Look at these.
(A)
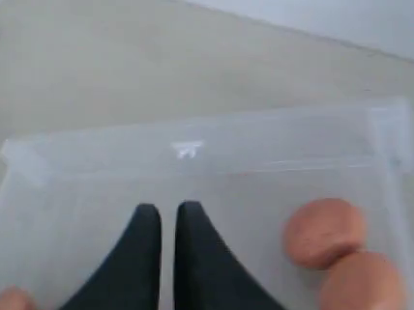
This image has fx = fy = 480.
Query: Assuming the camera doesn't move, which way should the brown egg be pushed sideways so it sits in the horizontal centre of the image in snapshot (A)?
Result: Left
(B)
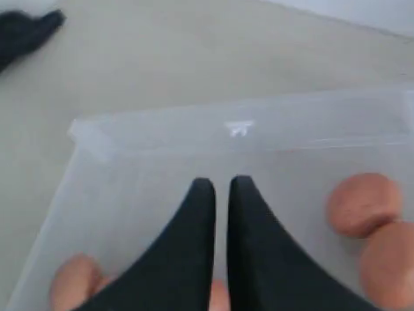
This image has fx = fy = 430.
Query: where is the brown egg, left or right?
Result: Right
